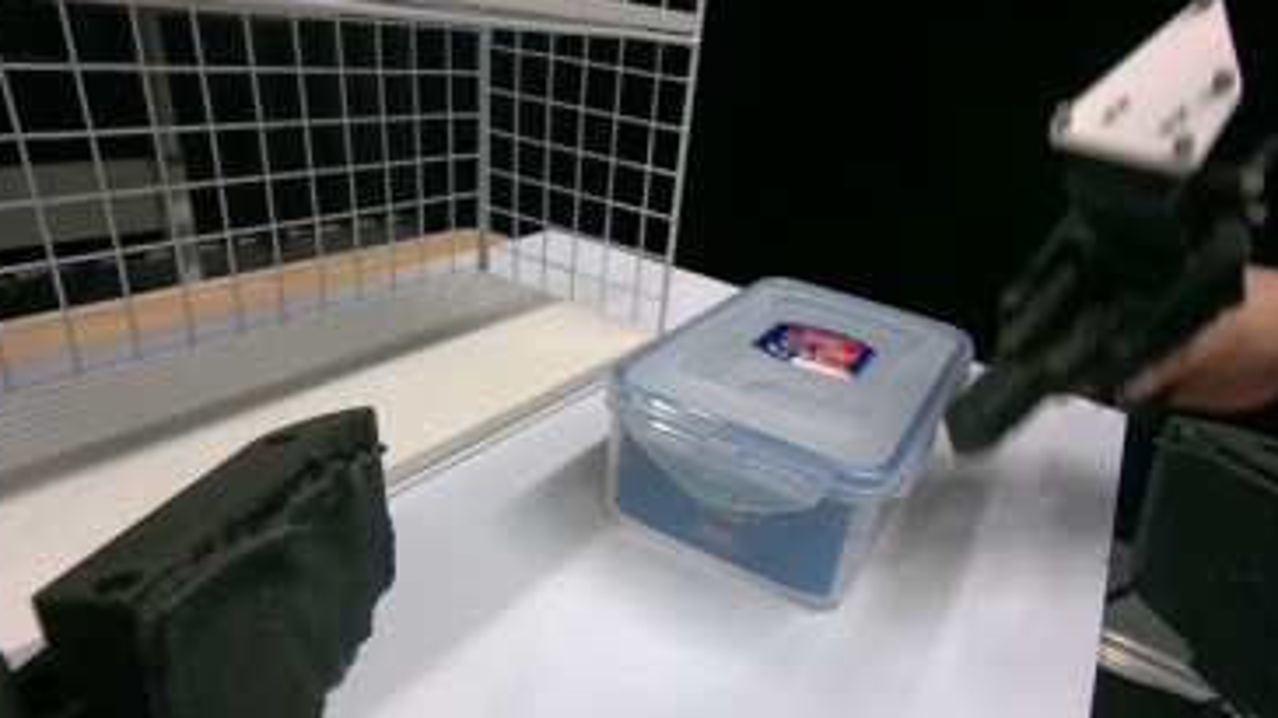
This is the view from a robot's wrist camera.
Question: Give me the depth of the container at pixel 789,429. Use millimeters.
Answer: 287 mm

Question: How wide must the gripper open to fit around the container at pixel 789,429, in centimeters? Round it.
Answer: 12 cm

